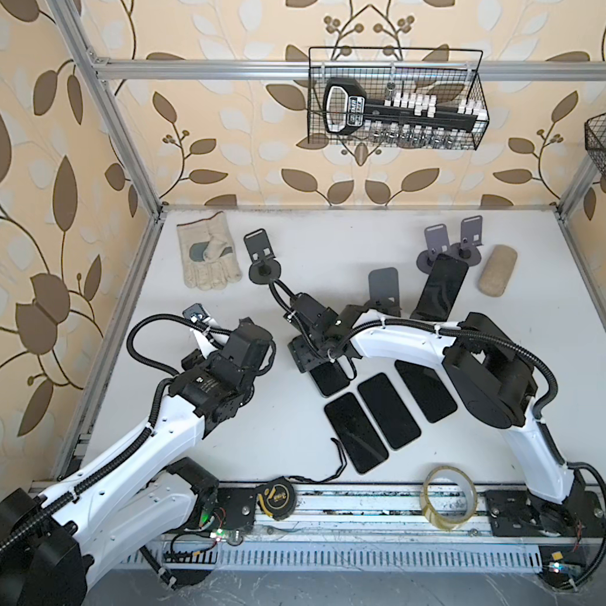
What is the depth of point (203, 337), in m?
0.700
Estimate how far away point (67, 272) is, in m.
0.879
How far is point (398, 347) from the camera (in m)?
0.604
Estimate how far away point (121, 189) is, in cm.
111.5
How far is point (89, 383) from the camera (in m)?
0.963
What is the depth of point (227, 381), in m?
0.628
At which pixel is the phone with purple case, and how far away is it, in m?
(347, 417), 0.866 m
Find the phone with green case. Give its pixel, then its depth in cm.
(378, 393), 88.9 cm
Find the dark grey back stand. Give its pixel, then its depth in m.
(265, 268), 1.097 m
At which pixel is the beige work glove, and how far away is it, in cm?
(206, 246), 112.4 cm
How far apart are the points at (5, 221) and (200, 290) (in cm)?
42.5
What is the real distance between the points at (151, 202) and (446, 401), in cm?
94.1
